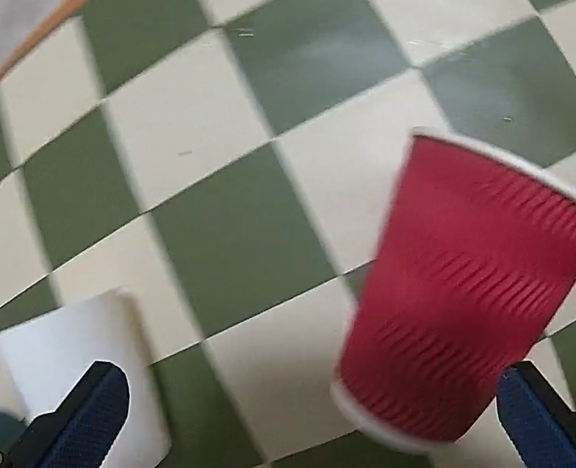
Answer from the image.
Prompt: For this image, is the camera closer to the white cup near 68,340 or not, when compared with the green-and-cream checkered table near 234,146?
Response: Yes.

Prompt: Please report the distance between the lens and pixel 214,336.
Response: 23.7 centimeters.

Prompt: Give me the depth of pixel 473,11.
Response: 21.0 centimeters.

Prompt: What depth would a depth sensor at the camera report for pixel 345,112?
Response: 22.4 centimeters.

